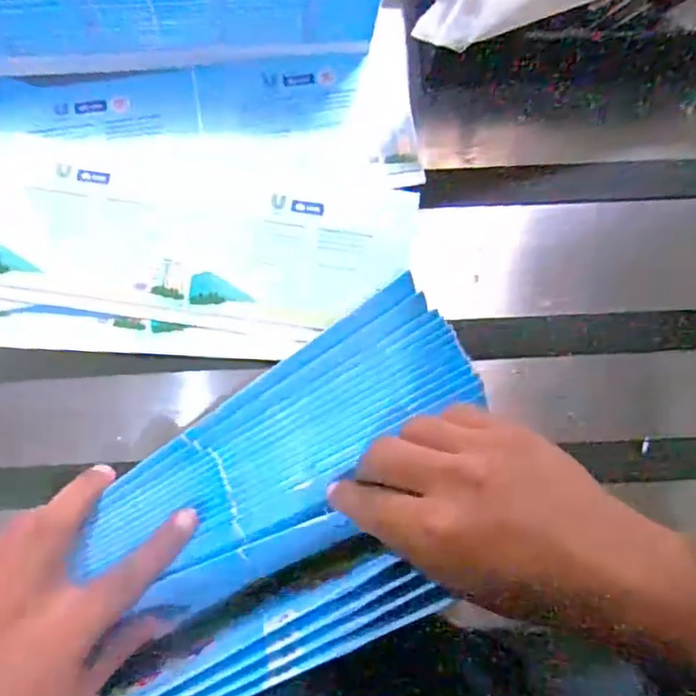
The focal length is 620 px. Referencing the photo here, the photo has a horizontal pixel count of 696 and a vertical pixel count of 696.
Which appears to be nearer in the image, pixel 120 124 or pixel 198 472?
pixel 198 472

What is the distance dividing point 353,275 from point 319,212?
5.1 centimetres

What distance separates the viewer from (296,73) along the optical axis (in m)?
0.474

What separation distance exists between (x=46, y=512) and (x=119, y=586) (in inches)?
2.05

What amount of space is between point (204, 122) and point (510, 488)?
0.336m

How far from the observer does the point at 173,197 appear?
1.441ft

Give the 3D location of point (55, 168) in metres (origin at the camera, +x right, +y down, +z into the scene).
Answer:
(-0.211, -0.128, 0.435)

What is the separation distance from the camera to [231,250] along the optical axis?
43.9 cm

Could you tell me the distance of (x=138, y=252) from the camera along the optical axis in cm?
43.0

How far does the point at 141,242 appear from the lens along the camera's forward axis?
0.431 metres

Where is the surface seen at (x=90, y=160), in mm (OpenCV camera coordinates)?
(-187, -134, 438)

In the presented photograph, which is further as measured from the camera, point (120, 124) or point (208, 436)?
point (120, 124)

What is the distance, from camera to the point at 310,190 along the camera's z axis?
451mm

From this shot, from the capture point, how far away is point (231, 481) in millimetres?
325

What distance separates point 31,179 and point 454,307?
1.049ft

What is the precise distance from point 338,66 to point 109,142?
0.180 m

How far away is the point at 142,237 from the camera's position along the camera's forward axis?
1.417 feet

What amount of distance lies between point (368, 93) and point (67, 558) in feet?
1.237

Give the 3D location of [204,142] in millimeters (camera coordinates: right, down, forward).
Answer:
(-107, -149, 452)

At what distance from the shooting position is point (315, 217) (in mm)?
447

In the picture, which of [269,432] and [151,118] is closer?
[269,432]
